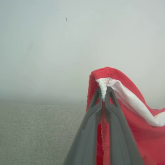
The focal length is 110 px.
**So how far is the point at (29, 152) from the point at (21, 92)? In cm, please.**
29.7 cm

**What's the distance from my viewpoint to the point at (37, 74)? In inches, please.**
17.6 in

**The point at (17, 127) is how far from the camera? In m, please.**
0.273 m

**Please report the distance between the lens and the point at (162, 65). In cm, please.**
50.8 cm

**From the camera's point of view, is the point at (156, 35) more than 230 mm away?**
yes

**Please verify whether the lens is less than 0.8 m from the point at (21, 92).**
yes

